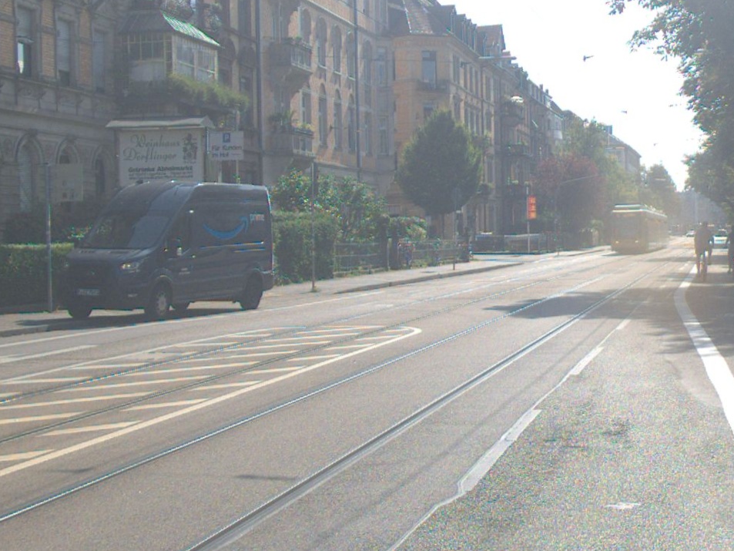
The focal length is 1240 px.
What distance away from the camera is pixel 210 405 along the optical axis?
11.6m

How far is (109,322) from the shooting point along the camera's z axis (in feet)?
81.3

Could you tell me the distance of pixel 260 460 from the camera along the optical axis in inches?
342

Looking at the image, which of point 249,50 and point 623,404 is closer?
point 623,404

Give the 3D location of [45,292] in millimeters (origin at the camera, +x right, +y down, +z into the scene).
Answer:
(-6717, 315, 27230)

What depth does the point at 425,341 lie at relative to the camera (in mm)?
17627

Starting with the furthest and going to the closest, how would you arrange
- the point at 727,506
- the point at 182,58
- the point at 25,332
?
the point at 182,58, the point at 25,332, the point at 727,506

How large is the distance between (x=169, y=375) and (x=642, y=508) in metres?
8.55

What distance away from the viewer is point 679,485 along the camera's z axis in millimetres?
7178

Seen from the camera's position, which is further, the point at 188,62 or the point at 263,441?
the point at 188,62

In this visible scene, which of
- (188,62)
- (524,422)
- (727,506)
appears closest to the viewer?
(727,506)

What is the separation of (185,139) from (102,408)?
24.1 meters

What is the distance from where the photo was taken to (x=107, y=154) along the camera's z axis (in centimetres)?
4208

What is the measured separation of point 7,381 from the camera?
14.2 m

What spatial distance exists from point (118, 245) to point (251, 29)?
99.9 feet

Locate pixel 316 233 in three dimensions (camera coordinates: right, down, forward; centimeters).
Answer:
(-167, -135, 4282)

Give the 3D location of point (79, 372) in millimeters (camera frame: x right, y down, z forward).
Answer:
(-3307, 1066, 15047)

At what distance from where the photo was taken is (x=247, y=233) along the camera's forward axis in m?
28.1

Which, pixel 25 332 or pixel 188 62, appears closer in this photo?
pixel 25 332

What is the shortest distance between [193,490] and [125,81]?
35.9m

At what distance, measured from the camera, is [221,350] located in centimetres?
1747

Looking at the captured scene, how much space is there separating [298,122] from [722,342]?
42.2 m

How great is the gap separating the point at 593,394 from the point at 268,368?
16.1 feet
